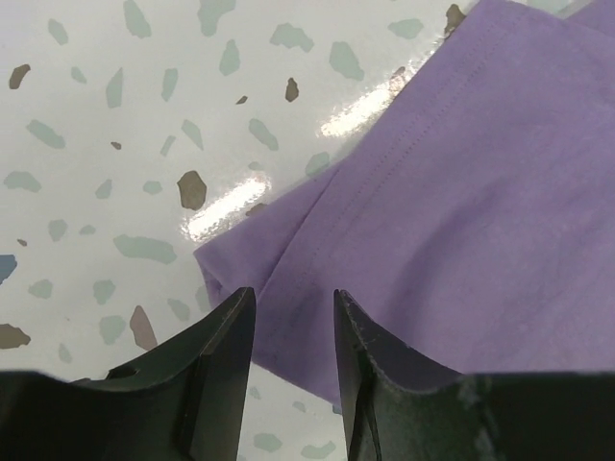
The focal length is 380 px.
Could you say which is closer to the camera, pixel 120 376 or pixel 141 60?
pixel 120 376

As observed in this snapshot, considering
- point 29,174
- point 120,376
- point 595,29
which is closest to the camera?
point 120,376

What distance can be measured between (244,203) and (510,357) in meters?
0.145

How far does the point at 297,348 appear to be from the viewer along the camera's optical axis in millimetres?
178

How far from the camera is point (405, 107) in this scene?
0.543ft

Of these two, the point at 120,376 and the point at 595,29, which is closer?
the point at 120,376

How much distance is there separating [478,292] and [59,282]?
8.21 inches

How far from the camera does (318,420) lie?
20.3 cm

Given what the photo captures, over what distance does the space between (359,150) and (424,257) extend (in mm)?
58

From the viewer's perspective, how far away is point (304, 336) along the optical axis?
0.584ft

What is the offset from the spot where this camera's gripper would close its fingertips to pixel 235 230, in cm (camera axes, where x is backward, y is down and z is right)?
(-2.9, -2.6, -2.9)

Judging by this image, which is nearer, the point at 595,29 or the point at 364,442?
the point at 364,442

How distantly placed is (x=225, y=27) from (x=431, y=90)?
0.096 m

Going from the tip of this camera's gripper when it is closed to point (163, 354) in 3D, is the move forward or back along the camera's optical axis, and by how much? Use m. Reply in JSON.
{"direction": "back", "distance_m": 0.066}

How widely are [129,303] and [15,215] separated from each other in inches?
2.81

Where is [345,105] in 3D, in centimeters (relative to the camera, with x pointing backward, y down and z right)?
(-17.1, -5.9, 1.5)

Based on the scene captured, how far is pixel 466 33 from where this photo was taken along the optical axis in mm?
162

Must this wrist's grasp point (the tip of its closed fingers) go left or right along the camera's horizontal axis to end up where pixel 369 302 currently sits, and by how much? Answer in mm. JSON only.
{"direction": "right", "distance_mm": 34}

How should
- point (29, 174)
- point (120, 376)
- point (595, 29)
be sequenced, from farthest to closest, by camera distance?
point (29, 174) → point (595, 29) → point (120, 376)

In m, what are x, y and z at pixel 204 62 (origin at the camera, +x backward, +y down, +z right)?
(-0.170, -0.078, -0.050)

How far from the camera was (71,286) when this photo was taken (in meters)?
0.193

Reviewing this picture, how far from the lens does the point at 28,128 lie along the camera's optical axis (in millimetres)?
178

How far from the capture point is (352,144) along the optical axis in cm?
17.5

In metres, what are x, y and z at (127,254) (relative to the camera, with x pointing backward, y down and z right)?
(-0.189, 0.011, -0.094)

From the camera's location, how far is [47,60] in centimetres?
17.2

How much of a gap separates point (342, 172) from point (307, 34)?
63 millimetres

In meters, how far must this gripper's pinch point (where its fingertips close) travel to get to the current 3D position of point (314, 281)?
0.030
